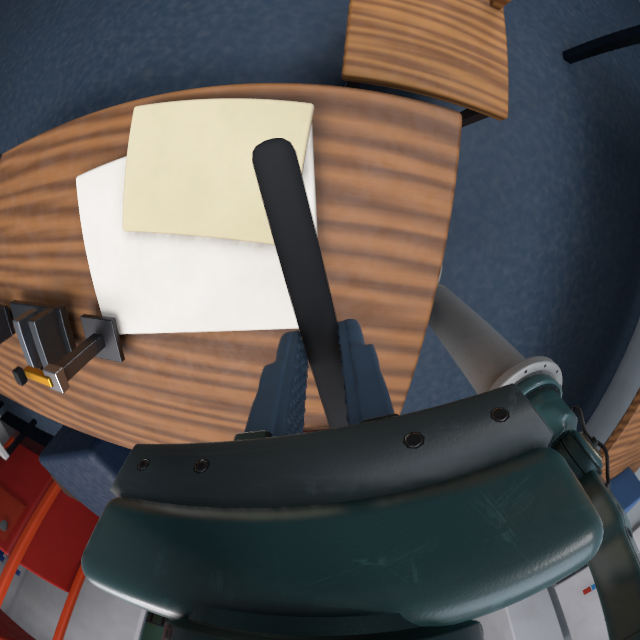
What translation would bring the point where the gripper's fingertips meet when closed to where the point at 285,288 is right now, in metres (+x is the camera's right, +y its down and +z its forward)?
(-0.057, -0.062, 0.300)

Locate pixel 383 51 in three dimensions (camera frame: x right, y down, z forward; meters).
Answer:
(0.168, -0.711, 0.504)

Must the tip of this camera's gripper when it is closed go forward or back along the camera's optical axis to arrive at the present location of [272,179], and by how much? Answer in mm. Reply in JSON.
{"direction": "back", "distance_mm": 43}

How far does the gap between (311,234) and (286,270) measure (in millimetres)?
20

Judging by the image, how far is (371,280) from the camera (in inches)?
18.45

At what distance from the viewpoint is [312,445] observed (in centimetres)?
6.0

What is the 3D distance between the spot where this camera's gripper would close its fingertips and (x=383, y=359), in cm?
40.4

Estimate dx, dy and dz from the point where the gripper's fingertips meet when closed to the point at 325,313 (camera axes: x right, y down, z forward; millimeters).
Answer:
(1, -15, -16)

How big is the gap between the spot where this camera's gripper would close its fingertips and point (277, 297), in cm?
31.8

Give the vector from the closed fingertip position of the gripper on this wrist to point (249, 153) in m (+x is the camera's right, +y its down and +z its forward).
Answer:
(-0.101, -0.247, 0.196)

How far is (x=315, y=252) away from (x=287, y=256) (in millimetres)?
13

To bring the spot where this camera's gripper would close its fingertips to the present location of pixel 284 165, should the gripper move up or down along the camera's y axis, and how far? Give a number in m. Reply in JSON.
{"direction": "up", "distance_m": 0.077}

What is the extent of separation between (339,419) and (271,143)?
151 mm

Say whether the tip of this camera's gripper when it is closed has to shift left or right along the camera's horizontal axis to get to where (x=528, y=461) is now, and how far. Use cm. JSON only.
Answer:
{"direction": "right", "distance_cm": 3.8}

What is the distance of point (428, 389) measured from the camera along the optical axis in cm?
149.9

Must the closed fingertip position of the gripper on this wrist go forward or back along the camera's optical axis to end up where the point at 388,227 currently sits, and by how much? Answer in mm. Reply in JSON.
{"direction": "forward", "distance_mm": 279}

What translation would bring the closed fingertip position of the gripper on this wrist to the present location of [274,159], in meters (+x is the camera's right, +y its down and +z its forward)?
(-0.020, -0.079, -0.047)

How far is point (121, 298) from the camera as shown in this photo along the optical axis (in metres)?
0.46

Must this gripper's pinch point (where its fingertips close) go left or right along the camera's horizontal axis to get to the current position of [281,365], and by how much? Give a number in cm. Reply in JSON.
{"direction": "left", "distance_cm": 1.8}

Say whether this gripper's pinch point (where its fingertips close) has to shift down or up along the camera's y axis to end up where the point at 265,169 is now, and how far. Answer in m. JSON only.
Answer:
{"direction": "up", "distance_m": 0.075}
